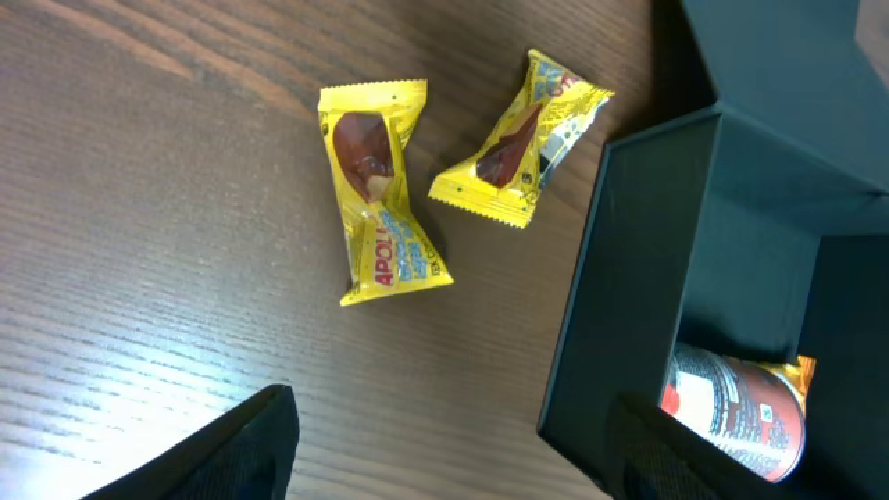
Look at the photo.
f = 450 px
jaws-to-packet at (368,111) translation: left 3.7 cm, up 3.7 cm, forward 15.0 cm
